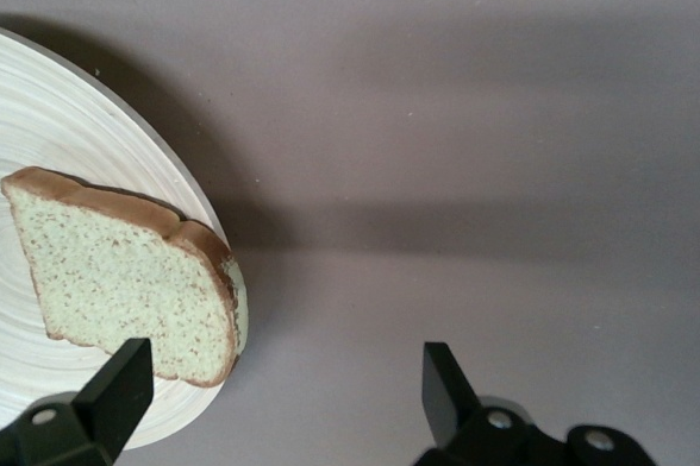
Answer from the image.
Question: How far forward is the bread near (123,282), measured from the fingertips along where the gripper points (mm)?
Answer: 83 mm

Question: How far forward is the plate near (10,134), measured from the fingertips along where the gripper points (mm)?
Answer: 88 mm

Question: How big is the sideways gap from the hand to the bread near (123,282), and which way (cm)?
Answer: left 9.5 cm

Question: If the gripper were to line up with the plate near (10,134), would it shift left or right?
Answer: left

